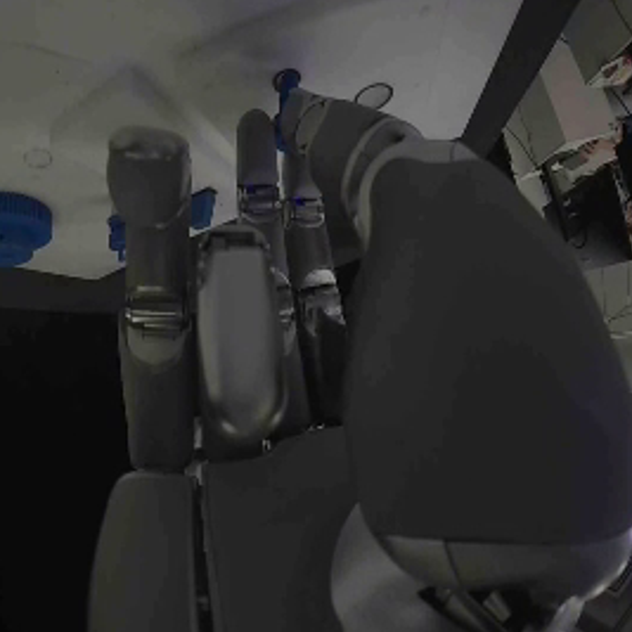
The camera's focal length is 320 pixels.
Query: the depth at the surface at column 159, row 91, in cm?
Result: Around 11.0 cm.
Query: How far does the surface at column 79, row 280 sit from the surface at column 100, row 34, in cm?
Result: Around 28.0 cm.
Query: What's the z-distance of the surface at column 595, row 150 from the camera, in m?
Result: Around 1.100 m.
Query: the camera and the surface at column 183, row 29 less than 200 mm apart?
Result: Yes.
